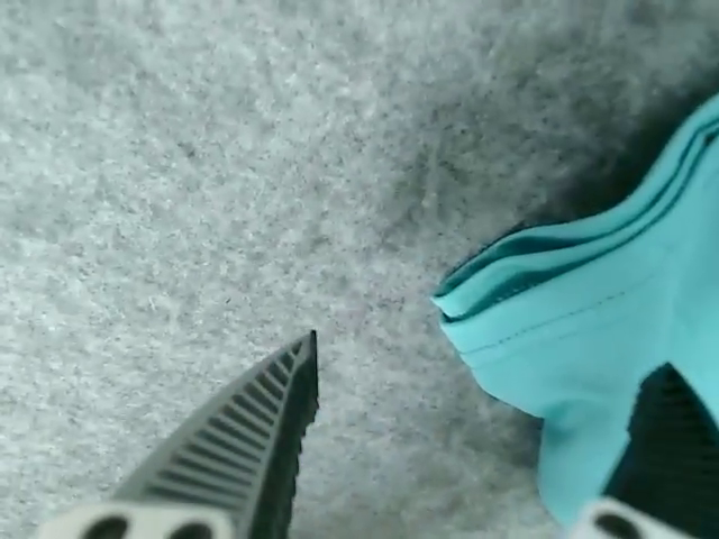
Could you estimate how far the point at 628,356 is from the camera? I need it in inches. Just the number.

5.9

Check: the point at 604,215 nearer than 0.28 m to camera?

yep

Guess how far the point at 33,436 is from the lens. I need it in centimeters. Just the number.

20.0

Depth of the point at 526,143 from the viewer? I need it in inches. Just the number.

4.7

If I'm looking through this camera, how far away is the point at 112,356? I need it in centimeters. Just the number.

17.4

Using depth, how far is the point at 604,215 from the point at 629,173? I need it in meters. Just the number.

0.011

